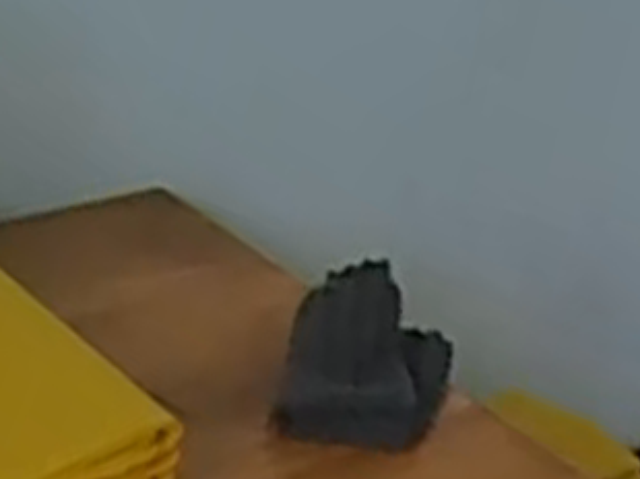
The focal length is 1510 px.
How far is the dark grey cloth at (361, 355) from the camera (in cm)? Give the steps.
Endpoints: (366, 259), (366, 449)
Physical size ≈ 8.6 cm
Size in the image = 449 - 259 = 190 px
Depth = focal length * physical size / size in the image = 1510 * 8.6 / 190 = 68.3 cm
